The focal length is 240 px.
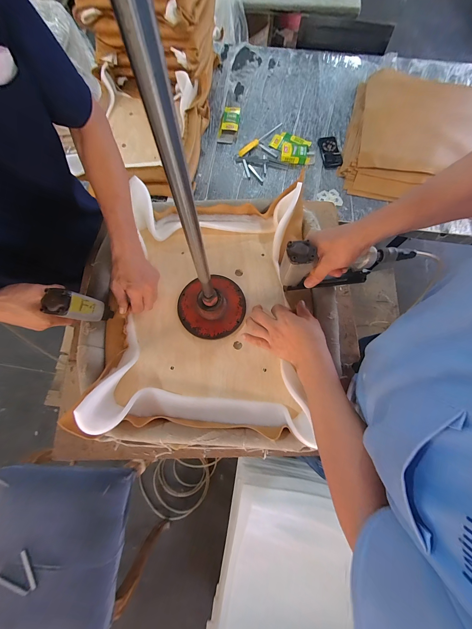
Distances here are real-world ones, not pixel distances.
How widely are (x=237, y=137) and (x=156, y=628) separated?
8.009 ft

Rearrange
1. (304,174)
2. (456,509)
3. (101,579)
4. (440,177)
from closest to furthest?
(456,509) → (440,177) → (101,579) → (304,174)

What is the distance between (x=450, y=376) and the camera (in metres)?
0.198

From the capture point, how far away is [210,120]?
1139 mm

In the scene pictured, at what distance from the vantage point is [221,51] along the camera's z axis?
125.5 centimetres

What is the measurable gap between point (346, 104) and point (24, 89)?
137.9cm

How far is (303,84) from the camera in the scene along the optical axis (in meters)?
1.196

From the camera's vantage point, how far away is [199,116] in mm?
1076

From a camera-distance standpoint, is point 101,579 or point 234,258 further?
point 101,579

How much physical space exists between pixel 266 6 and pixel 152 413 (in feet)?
7.977

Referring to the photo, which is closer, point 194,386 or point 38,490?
point 194,386

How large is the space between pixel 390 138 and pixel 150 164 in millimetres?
979

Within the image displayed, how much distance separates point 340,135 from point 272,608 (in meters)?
1.869

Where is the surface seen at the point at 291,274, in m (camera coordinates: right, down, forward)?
(0.101, -0.074, 0.446)

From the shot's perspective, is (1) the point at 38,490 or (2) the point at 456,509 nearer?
(2) the point at 456,509

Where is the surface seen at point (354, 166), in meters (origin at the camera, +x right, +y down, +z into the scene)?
(0.499, -0.622, 1.023)

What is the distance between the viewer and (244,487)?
2.928 feet

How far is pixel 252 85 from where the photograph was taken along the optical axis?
1194 mm

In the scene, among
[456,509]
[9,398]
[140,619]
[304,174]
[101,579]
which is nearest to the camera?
[456,509]

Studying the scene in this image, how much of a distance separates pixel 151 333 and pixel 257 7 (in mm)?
2320

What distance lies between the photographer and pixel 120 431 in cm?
43.1

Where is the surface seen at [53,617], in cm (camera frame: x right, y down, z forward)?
(-49.0, 81.4, 65.2)

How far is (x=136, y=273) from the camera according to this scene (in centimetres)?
46.3
